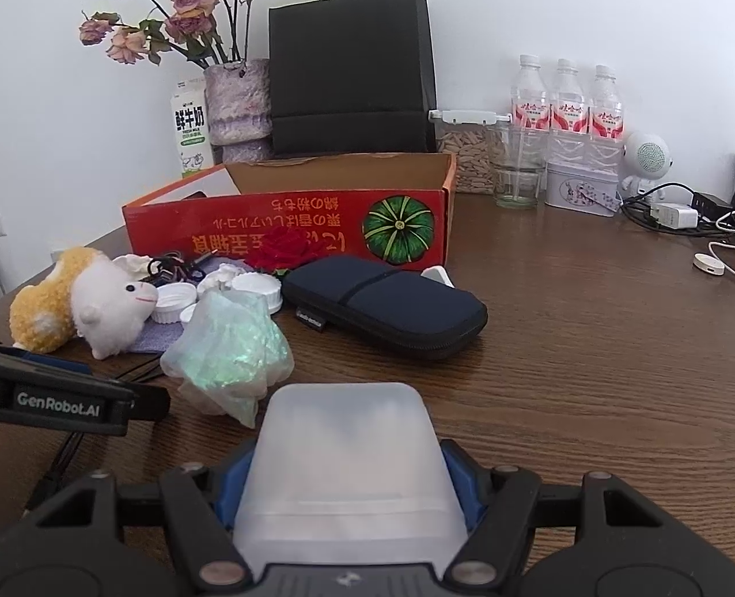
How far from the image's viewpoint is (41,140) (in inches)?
38.17

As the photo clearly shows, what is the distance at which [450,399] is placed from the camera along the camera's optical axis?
0.217m

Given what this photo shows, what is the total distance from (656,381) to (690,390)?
0.084 ft

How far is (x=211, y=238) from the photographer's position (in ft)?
1.274

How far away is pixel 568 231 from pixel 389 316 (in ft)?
1.080

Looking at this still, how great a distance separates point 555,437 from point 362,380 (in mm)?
108

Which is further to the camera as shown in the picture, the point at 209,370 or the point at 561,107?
the point at 561,107

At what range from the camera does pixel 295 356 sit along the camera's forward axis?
258mm

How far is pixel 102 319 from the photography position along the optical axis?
242 millimetres

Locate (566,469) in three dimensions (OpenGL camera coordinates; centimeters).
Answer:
(9.1, -7.5, -16.7)

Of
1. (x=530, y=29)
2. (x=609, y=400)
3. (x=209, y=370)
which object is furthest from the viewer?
(x=530, y=29)

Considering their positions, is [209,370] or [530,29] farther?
[530,29]

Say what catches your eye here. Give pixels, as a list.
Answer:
- frosted tub [349,460]

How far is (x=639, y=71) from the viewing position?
1.747 feet

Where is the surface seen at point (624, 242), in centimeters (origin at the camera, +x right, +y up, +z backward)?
(30.1, 7.3, -43.8)

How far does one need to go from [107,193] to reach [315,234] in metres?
0.925

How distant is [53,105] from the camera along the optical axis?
2.950 ft

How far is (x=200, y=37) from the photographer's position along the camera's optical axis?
60.8 centimetres
